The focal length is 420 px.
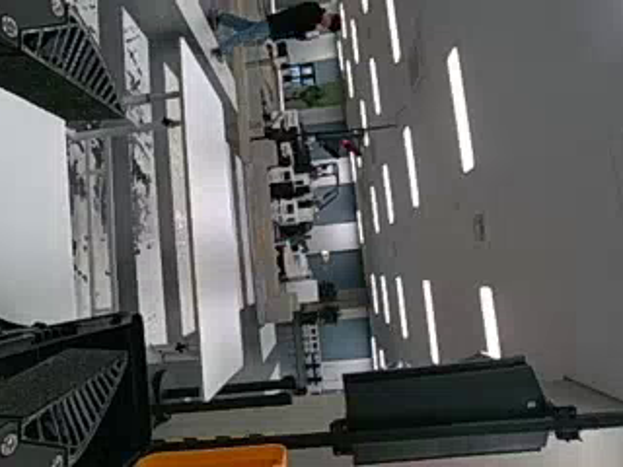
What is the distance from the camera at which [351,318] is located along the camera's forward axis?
1088.9 cm

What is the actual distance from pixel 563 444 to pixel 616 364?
58.1 centimetres

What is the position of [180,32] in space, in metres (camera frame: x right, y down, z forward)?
(-1.231, -1.887, 3.844)

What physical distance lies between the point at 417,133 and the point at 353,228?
444.2 cm

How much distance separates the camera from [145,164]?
2778mm

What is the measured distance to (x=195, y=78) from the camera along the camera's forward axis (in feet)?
4.970

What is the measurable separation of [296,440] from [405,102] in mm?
5988

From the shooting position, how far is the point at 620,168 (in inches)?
91.49

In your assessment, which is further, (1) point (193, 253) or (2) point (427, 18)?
(2) point (427, 18)

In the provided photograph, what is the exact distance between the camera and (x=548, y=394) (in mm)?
2709

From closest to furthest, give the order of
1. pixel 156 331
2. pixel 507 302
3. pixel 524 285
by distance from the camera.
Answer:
pixel 156 331 → pixel 524 285 → pixel 507 302

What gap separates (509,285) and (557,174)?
120.1 centimetres

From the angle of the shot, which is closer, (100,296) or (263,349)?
(100,296)

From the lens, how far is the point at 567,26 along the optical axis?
2650mm

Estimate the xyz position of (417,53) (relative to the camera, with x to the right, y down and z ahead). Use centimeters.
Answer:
(141.6, -243.2, 579.4)

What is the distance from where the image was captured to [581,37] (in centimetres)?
253.7

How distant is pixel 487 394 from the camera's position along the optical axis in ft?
5.303

